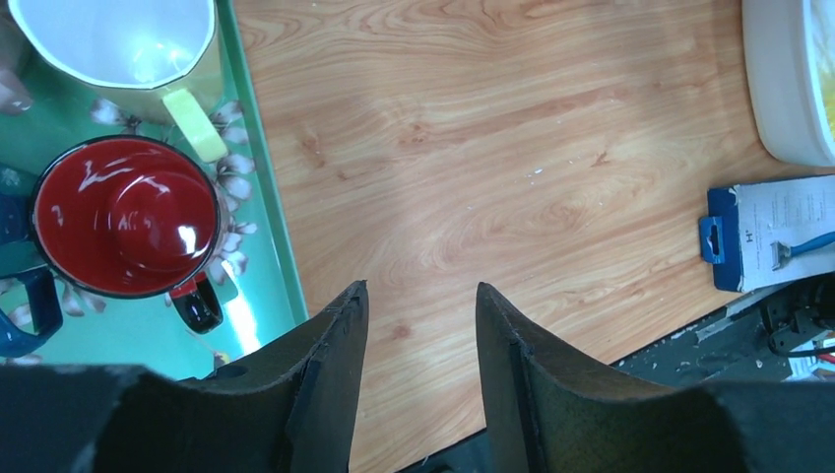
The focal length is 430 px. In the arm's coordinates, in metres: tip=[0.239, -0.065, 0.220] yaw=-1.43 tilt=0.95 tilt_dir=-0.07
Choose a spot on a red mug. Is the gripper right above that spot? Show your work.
Red mug: pixel (129, 209)
Spot straight below the gripper: (349, 267)
Offset right in the image ~ -0.136 m
Offset up in the image ~ 0.036 m
Image right, in the arm's axes = (cos(yaw), sin(yaw)) = (cos(-1.43), sin(-1.43)) = (0.140, -0.990)
Image up, in the arm's axes = (-sin(yaw), cos(yaw)) = (0.990, 0.140)
Move = offset right * image right + offset up * image up = -0.136 * (0.140, -0.990) + 0.036 * (0.990, 0.140) = (0.017, 0.140) m
Target = tip + move = (0.239, -0.065) + (0.017, 0.140) = (0.256, 0.075) m
Length of the move = sqrt(0.017**2 + 0.140**2) = 0.141 m
Lined up (within 0.02 m)? 0.141 >= 0.02, so no
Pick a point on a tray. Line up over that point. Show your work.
Tray: pixel (114, 330)
Spot straight below the gripper: (349, 267)
Offset right in the image ~ -0.166 m
Offset up in the image ~ -0.044 m
Image right, in the arm's axes = (cos(yaw), sin(yaw)) = (cos(-1.43), sin(-1.43)) = (0.140, -0.990)
Image up, in the arm's axes = (-sin(yaw), cos(yaw)) = (0.990, 0.140)
Move = offset right * image right + offset up * image up = -0.166 * (0.140, -0.990) + (-0.044) * (0.990, 0.140) = (-0.067, 0.158) m
Target = tip + move = (0.239, -0.065) + (-0.067, 0.158) = (0.172, 0.093) m
Length of the move = sqrt((-0.067)**2 + 0.158**2) = 0.172 m
Lined up already (within 0.02 m)? 0.172 >= 0.02, so no
